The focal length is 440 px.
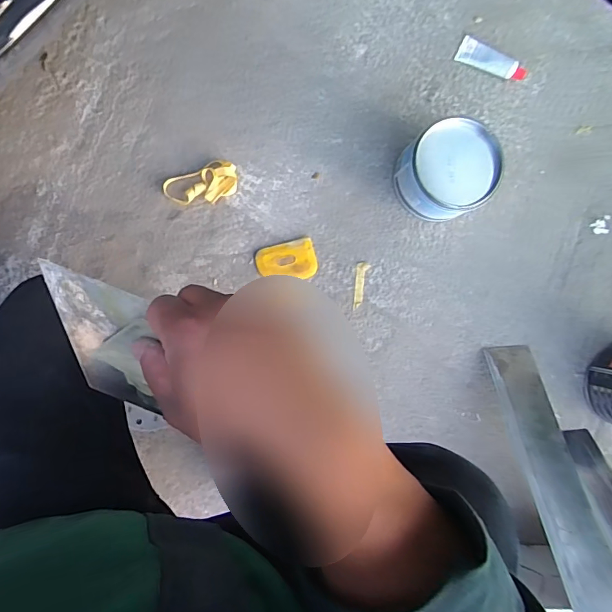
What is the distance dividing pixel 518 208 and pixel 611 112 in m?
0.24

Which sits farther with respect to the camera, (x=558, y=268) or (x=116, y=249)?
(x=558, y=268)

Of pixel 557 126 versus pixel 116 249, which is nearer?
pixel 116 249

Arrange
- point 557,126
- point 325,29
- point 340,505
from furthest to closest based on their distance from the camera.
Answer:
1. point 557,126
2. point 325,29
3. point 340,505

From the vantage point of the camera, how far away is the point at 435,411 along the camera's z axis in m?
0.82

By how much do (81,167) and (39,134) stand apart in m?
0.08

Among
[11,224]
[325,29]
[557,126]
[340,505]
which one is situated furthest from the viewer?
[557,126]

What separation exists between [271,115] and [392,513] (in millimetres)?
694

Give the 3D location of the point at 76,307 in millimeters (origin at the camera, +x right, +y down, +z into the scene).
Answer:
(-169, 1, 313)

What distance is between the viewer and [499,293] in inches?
32.60

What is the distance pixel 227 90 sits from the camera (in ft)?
2.45

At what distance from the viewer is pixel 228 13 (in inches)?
29.68

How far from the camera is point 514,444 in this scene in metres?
0.79

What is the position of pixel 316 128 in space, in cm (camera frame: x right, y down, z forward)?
(1.6, -31.3, 78.4)

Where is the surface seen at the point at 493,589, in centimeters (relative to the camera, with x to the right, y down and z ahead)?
(9.5, 14.5, 23.4)

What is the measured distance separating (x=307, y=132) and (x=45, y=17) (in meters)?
0.44

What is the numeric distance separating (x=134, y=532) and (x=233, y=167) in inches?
22.96

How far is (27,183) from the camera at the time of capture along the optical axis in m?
0.70

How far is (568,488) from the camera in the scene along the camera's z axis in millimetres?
786

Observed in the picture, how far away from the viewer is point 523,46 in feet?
2.72

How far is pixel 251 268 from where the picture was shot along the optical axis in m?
0.76

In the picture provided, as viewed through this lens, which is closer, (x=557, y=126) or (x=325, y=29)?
(x=325, y=29)

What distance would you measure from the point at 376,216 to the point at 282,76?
11.56 inches
